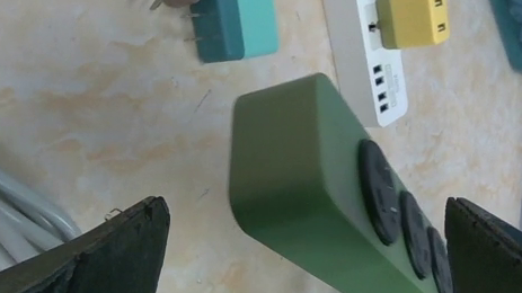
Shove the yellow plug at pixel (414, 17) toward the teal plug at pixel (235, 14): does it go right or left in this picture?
left

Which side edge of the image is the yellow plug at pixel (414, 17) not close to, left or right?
left

